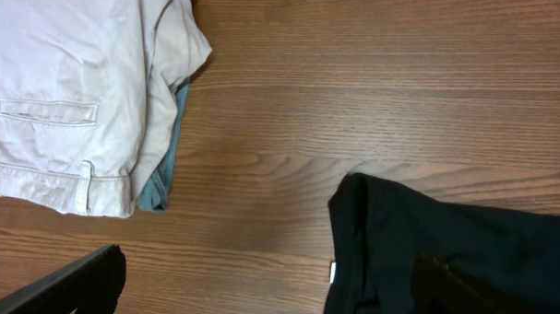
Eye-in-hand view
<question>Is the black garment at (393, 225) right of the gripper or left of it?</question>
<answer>Right, that's it.</answer>
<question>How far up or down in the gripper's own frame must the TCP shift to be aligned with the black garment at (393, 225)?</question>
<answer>Shift 0.157 metres down.</answer>
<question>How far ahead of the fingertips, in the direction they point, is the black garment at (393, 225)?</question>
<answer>I'd say 0.211 metres.</answer>
